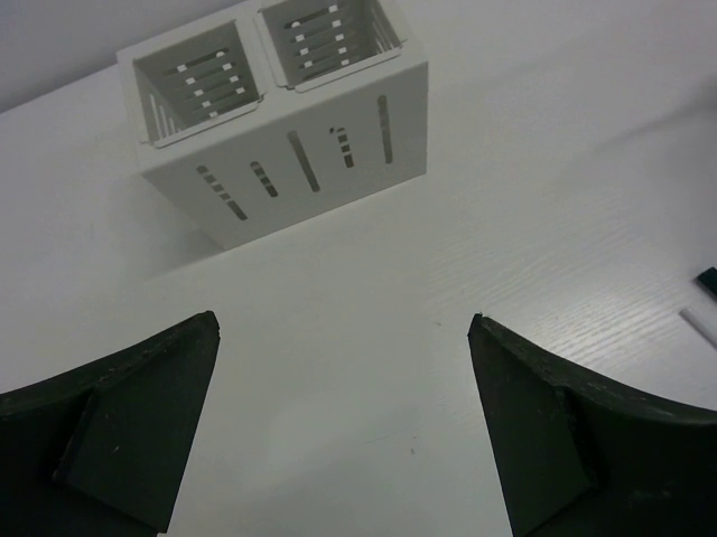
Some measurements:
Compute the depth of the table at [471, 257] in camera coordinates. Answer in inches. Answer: 13.8 inches
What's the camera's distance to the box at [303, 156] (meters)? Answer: 0.303 meters
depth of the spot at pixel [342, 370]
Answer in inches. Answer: 13.1 inches
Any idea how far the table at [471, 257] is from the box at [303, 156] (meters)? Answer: 0.152 meters
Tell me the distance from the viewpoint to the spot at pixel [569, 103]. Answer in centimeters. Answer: 38.5 centimeters
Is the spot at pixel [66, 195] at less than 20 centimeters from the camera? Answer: no
